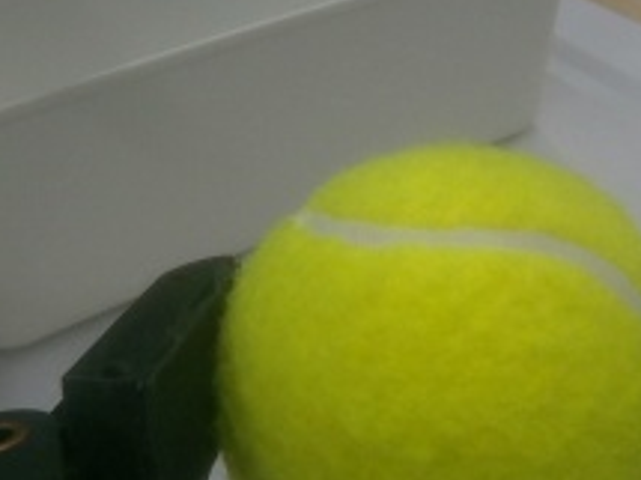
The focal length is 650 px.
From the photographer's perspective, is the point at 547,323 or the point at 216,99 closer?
the point at 547,323

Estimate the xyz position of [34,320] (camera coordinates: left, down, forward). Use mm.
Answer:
(100, 29, 240)

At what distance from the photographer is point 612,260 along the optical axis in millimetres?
64

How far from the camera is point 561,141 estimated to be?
30.5cm

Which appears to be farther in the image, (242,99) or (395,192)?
(242,99)

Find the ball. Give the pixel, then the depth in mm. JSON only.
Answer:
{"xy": [460, 374], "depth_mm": 58}

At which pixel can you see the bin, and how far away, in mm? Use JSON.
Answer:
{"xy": [174, 120], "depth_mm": 220}

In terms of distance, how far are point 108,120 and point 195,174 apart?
37 millimetres

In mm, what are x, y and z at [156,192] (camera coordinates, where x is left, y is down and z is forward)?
(56, -16, 233)

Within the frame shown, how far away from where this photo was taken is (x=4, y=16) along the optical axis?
0.264 meters

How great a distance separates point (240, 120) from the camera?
232 mm

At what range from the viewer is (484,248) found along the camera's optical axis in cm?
6.1

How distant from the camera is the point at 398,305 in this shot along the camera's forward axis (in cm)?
6.0

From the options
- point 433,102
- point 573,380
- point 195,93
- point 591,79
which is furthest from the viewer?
point 591,79

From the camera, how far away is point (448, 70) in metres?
0.265

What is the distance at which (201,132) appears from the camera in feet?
0.745

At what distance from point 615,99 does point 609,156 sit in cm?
5.1

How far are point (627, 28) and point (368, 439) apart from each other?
401 millimetres
